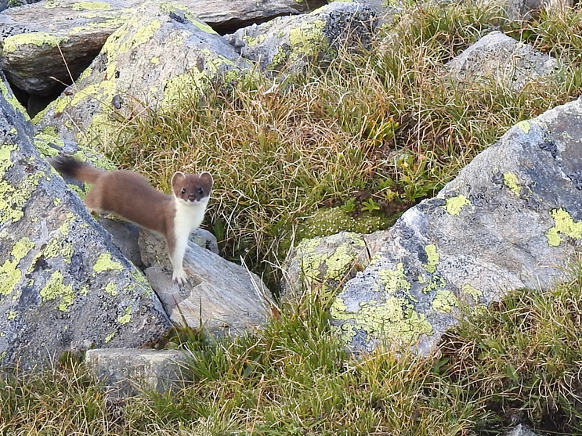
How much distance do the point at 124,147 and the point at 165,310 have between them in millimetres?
1947

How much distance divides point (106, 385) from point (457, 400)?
1829mm

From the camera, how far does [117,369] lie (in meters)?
5.65

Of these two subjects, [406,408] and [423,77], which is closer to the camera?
[406,408]

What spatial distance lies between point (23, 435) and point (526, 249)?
9.86ft

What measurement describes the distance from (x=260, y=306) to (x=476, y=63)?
8.48 ft

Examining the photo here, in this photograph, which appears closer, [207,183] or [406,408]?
[406,408]

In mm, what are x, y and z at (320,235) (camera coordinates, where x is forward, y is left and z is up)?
(6785, -185, -109)

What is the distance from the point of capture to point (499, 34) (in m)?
7.89

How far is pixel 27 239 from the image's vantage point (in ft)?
19.1

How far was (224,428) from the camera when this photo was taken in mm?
5353

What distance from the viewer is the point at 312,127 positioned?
7287 mm

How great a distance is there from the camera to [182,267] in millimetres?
6421

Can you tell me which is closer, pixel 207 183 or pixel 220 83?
pixel 207 183

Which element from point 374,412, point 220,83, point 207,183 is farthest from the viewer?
point 220,83

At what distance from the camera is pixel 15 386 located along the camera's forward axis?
561 cm

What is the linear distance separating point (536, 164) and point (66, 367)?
2.96 meters

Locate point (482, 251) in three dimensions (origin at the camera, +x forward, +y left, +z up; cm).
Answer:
(623, -109, -19)

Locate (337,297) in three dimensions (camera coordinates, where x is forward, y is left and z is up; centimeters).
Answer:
(615, -26, -45)

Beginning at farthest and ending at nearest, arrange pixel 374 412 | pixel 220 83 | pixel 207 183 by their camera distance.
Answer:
pixel 220 83 > pixel 207 183 > pixel 374 412

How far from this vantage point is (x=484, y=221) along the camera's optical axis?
6313mm

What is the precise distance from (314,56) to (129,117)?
1455mm

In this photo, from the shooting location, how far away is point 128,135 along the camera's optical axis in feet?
25.5
